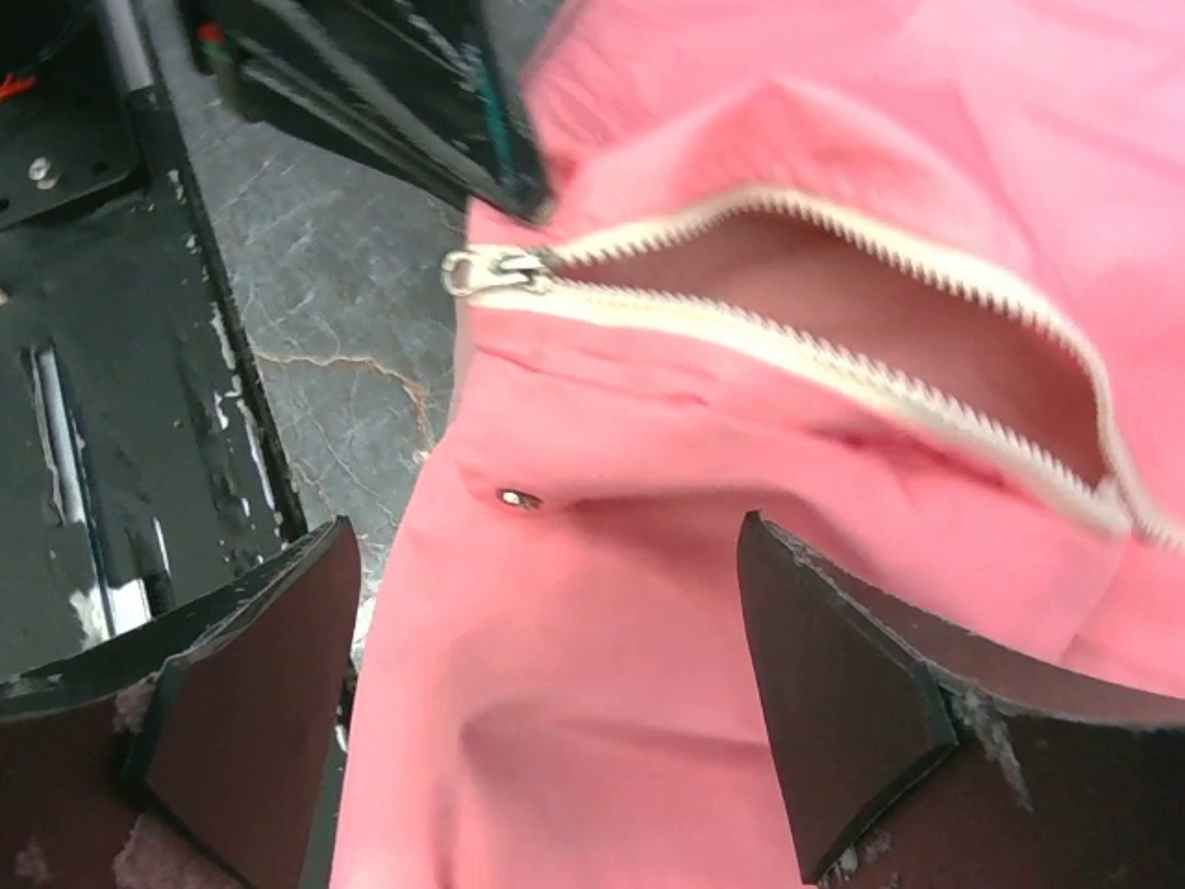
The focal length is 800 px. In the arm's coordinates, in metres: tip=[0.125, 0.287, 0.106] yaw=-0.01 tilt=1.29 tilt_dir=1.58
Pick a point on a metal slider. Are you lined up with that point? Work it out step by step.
Metal slider: at (495, 273)
Spot straight below the gripper: (568, 601)
Error right in the picture ~ -0.014 m
Error up in the picture ~ 0.066 m
Picture right, in the arm's axes = (cos(yaw), sin(yaw)) = (cos(-0.01), sin(-0.01)) = (1.000, -0.010)
Picture up, in the arm's axes = (-sin(yaw), cos(yaw)) = (0.010, 1.000)
Move = error right * picture right + error up * picture up = -0.014 * (1.000, -0.010) + 0.066 * (0.010, 1.000) = (-0.013, 0.066) m
New position = tip + move = (0.125, 0.287) + (-0.013, 0.066) = (0.112, 0.353) m
Length of the move = sqrt((-0.013)**2 + 0.066**2) = 0.067 m
Lined up (within 0.02 m)? 0.067 >= 0.02, so no
